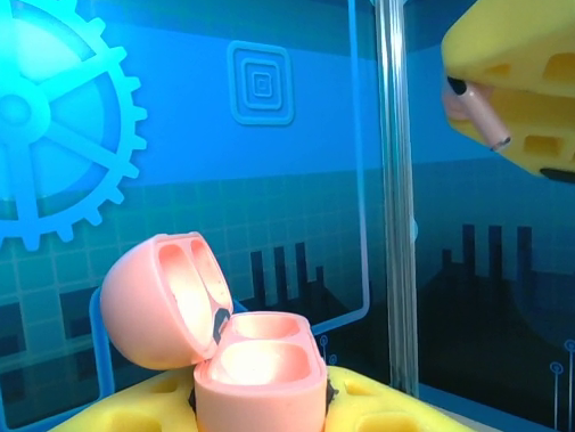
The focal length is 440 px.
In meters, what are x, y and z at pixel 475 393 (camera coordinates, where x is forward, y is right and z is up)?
(0.769, 0.322, -0.306)

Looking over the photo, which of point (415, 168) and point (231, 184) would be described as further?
point (415, 168)

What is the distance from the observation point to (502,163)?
697 mm

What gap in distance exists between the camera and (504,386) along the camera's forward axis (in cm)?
72.9

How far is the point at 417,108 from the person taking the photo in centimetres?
79.4

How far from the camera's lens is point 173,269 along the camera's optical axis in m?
0.080

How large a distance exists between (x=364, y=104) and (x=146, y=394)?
77.0 centimetres

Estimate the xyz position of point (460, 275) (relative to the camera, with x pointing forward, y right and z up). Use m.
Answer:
(0.767, 0.292, -0.101)

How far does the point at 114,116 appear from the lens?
51.1 centimetres

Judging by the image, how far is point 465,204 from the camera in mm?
749

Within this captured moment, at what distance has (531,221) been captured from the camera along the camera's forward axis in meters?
0.676

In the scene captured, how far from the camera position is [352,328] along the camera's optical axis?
78.3 centimetres

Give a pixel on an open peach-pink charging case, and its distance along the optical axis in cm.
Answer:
(260, 405), 6.0 cm

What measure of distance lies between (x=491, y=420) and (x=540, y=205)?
345 mm

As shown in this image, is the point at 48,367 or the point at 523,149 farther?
the point at 48,367

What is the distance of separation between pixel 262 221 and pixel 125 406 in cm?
58.2

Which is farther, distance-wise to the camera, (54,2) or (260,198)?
(260,198)

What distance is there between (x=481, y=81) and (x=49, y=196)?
1.514 ft
